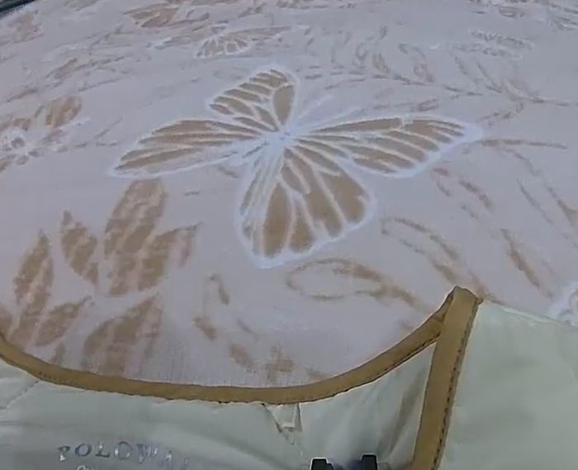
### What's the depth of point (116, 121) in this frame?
274mm

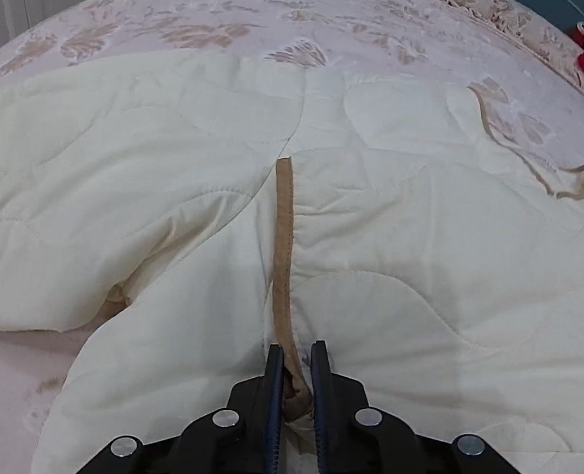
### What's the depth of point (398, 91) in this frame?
238mm

